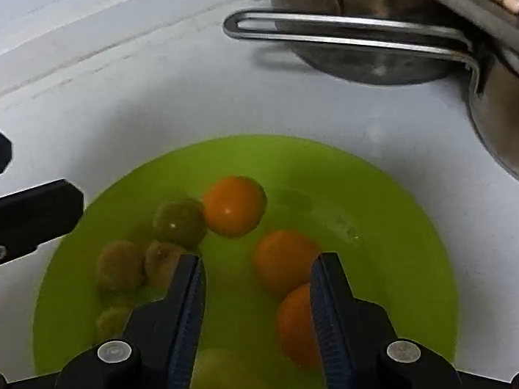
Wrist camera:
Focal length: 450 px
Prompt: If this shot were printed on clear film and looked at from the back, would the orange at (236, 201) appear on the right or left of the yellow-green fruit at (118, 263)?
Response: left

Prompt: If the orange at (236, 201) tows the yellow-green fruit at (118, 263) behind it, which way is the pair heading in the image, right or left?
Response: right

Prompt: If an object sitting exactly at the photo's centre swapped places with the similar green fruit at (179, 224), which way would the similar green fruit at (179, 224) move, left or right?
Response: right

